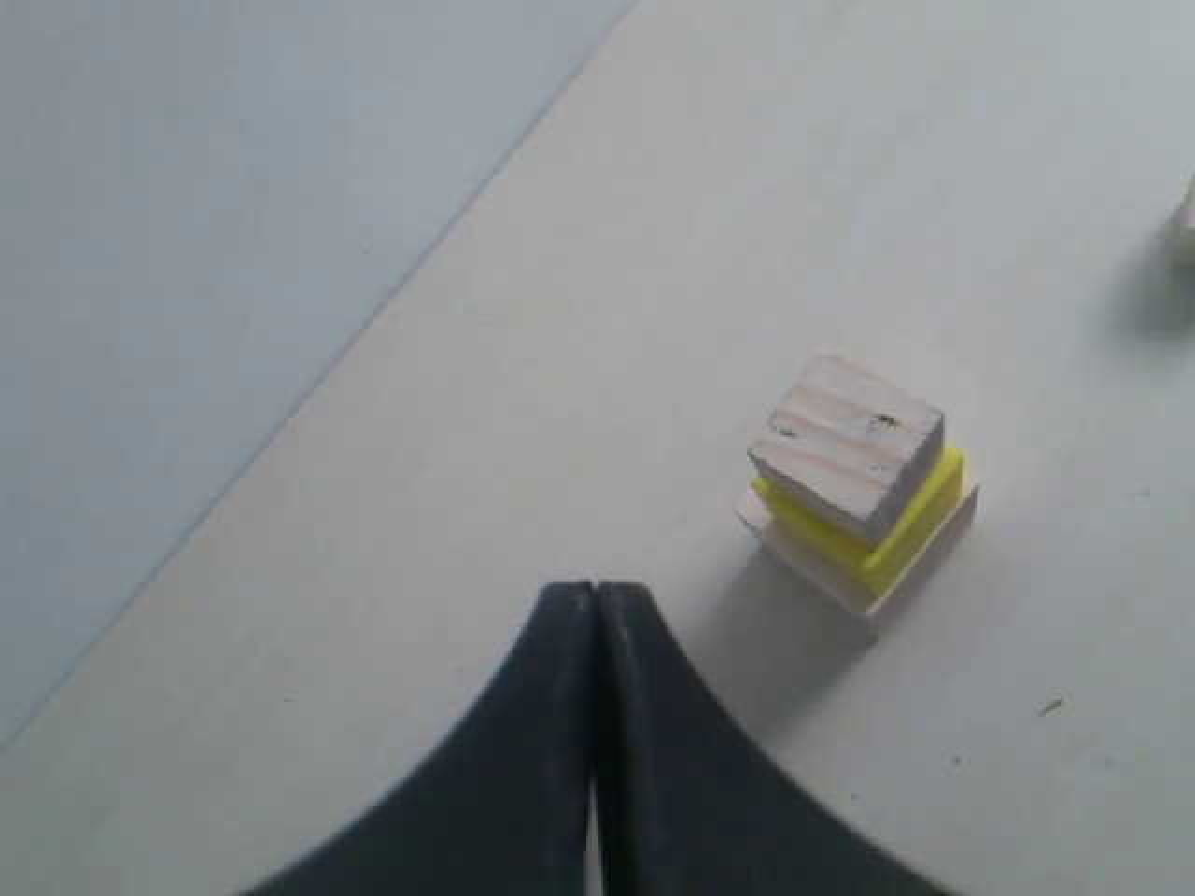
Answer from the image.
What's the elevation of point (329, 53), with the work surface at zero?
~17.1 centimeters
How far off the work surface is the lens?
~51.1 centimeters
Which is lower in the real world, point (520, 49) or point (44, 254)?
point (520, 49)
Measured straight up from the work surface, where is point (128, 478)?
~7.6 centimeters
